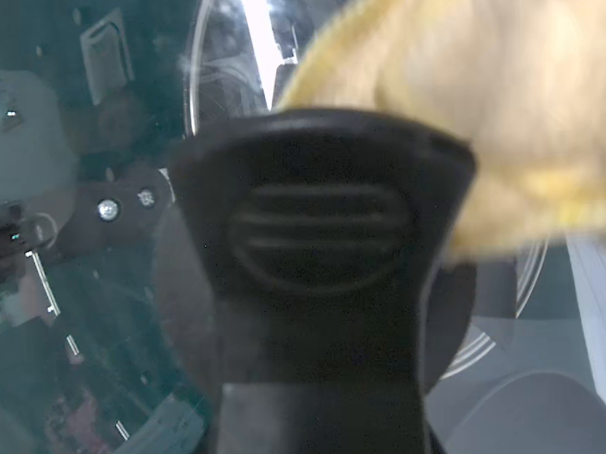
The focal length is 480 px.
**What's the camera's distance to the spot at column 436, row 426?
A: 77.9 cm B: 43.2 cm C: 140.5 cm**
B

**Farther one, the spot at column 417, row 400 or the spot at column 191, row 451?
A: the spot at column 417, row 400 B: the spot at column 191, row 451**
B

**Guess how far the spot at column 467, row 177 is from the lens.
A: 22.6 cm B: 12.2 cm C: 6.6 cm D: 3.6 cm**
C

**Find the distance between the spot at column 417, row 400 and the spot at column 436, row 426.
A: 27.5 cm B: 38.7 cm**
B

**Please determine how far apart the spot at column 467, row 177 and the spot at column 191, row 451 are.
A: 226.5 cm B: 116.5 cm C: 59.9 cm D: 30.8 cm**
D

